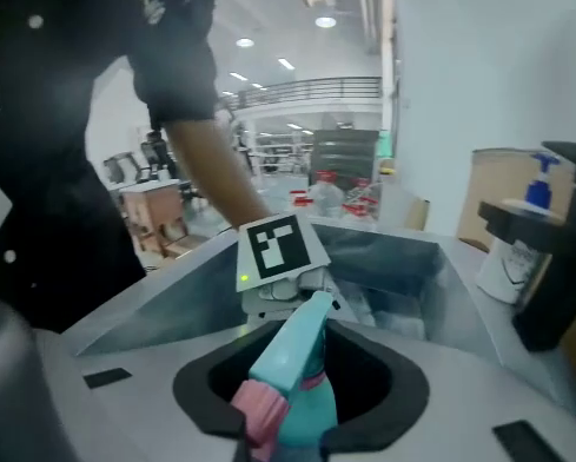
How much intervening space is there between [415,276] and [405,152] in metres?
1.670

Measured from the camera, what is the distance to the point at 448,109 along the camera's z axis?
19.00 inches

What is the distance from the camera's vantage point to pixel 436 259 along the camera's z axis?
0.263m

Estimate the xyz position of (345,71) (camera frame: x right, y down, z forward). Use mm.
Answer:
(1560, -4639, 3947)

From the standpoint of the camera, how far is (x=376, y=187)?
1.047 metres

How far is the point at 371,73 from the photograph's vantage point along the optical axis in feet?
11.961

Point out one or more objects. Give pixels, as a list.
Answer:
- black dispenser [571,239]

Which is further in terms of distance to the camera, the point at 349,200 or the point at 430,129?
the point at 349,200

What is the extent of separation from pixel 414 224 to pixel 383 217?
0.218 meters

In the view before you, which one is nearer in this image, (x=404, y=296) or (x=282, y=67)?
(x=404, y=296)

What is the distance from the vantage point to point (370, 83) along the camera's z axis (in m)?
3.853

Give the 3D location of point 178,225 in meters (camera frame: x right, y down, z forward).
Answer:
(-1.232, -0.060, 1.856)

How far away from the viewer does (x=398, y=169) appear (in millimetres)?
1778

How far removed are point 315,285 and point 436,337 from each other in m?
0.230

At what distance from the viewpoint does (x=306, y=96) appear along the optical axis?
4663 mm

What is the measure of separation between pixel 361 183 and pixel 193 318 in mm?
1217

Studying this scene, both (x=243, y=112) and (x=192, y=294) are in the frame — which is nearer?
(x=192, y=294)

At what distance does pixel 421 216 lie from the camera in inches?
31.53
